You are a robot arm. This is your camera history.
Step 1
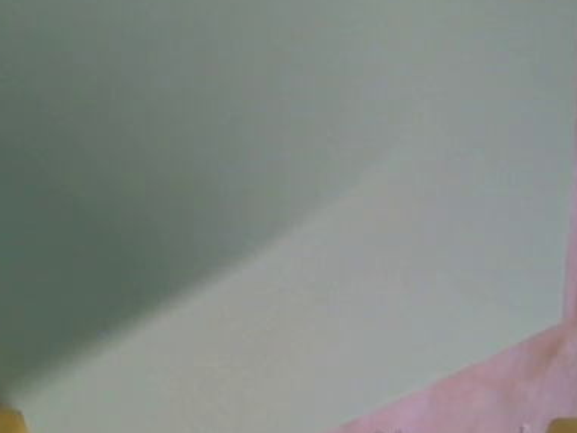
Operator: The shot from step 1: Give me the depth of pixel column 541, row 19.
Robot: Looks like 18.4 centimetres.
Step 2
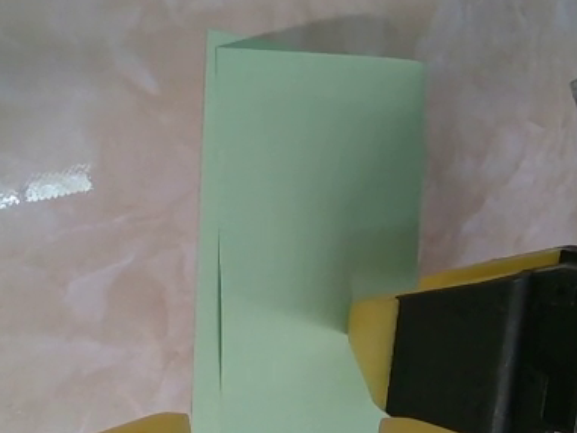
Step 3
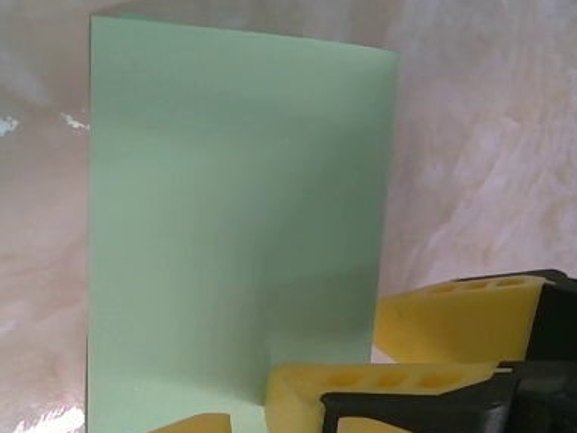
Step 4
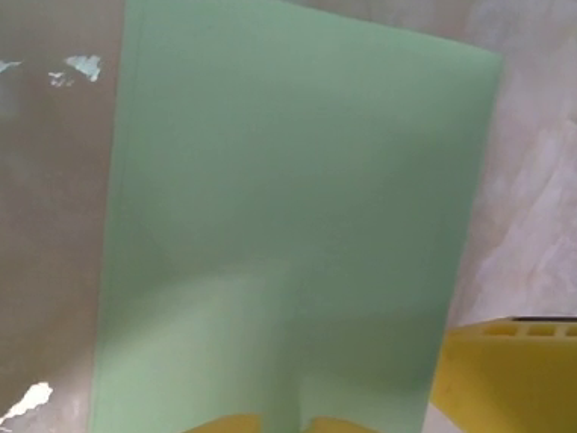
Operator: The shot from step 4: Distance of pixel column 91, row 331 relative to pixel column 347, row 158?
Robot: Roughly 5.8 centimetres.
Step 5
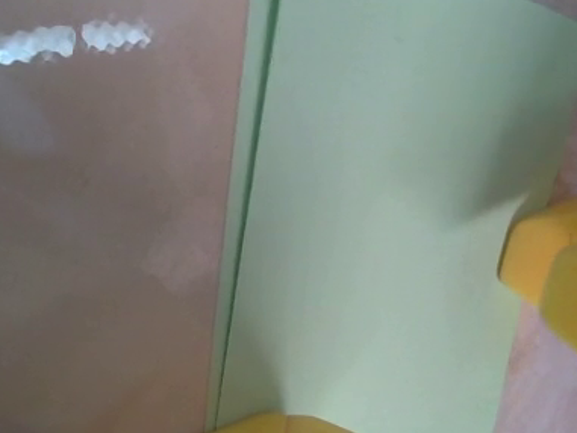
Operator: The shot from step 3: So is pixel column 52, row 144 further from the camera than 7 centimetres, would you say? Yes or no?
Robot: yes
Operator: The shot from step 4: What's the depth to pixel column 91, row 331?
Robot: Roughly 9.9 centimetres from the viewpoint.
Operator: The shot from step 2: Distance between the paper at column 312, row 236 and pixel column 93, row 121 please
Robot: I get 9.1 centimetres.
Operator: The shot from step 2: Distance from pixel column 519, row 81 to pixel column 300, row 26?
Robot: Around 16.3 centimetres, point to point.
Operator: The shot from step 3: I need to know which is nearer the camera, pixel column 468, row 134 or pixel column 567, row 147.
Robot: Pixel column 468, row 134 is nearer the lens.
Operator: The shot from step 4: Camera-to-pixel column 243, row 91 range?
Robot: That's 10.8 centimetres.
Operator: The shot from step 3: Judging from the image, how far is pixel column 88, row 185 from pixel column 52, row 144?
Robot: I'd say 1.3 centimetres.
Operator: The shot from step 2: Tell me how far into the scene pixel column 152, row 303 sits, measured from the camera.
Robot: Pixel column 152, row 303 sits about 18.1 centimetres away.
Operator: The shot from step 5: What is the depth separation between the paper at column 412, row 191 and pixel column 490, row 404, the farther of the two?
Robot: Looks like 5.1 centimetres.
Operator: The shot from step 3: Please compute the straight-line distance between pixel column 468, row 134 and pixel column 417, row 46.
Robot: 5.9 centimetres
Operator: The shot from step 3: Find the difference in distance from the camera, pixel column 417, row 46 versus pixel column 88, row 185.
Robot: 9.3 centimetres.
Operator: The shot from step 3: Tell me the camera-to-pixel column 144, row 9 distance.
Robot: 14.4 centimetres or so.
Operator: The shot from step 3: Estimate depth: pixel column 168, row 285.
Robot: 13.6 centimetres.
